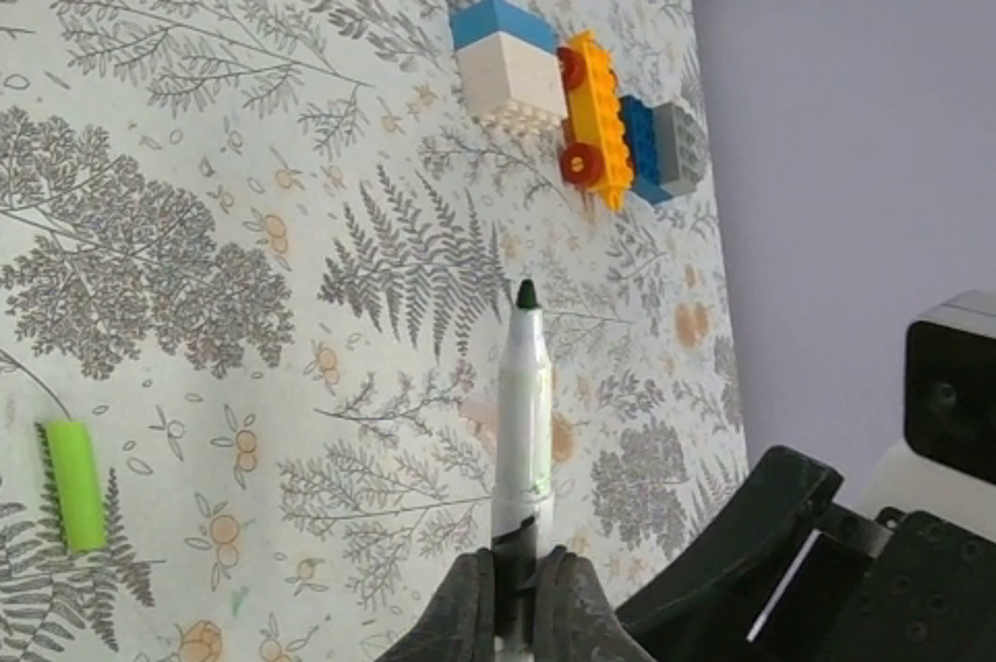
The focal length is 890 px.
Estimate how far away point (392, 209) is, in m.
0.445
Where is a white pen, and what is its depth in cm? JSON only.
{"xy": [522, 425], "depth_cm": 13.1}
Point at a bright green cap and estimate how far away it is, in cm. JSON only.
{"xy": [77, 485], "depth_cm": 28.4}
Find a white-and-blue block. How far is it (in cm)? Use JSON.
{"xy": [510, 67], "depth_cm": 49.9}
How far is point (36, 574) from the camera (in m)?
0.277
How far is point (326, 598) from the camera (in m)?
0.375
